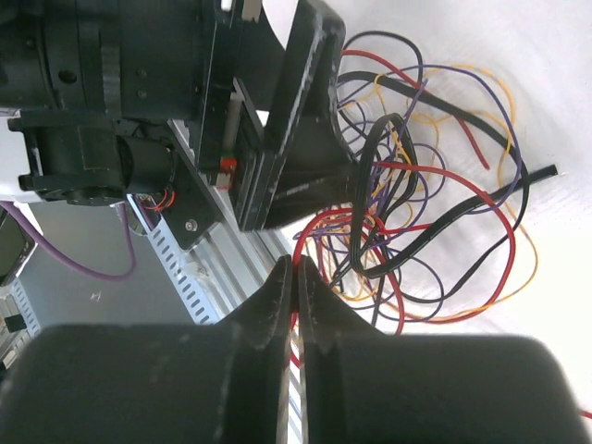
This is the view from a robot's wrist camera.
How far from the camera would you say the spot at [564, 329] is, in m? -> It's about 0.256 metres away.
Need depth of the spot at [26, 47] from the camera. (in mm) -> About 122 millimetres.
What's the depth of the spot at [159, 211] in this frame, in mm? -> About 430 millimetres.
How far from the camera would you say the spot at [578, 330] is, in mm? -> Maybe 253 millimetres.
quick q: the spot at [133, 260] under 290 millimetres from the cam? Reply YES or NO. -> NO.
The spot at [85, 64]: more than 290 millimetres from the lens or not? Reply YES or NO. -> NO.
